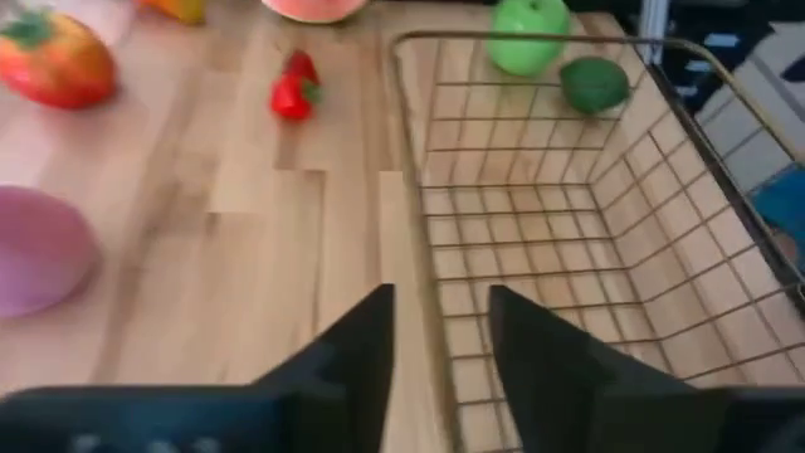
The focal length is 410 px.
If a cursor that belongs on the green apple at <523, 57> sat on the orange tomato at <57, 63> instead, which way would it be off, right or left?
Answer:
Left.
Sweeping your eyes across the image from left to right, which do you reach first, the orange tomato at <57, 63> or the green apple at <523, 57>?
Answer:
The orange tomato.
